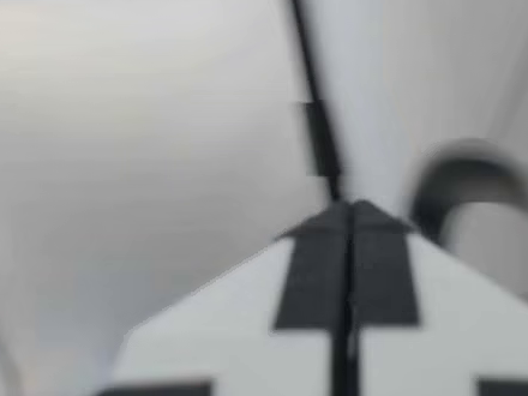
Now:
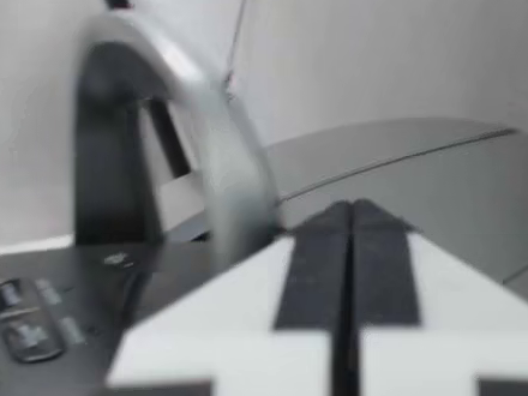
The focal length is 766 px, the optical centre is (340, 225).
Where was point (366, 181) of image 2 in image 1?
out of view
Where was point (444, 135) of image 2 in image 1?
out of view
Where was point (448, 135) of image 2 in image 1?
out of view
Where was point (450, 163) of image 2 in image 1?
out of view
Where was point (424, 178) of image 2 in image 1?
out of view
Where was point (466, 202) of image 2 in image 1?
out of view
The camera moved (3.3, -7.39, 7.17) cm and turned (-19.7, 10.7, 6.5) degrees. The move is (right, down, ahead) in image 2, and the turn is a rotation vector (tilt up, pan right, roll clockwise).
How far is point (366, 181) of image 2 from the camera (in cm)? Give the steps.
Match in image 1: out of view, so can't triangulate
Depth: about 27.8 cm
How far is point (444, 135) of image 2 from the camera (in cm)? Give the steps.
Match in image 1: out of view, so can't triangulate
Depth: about 30.5 cm
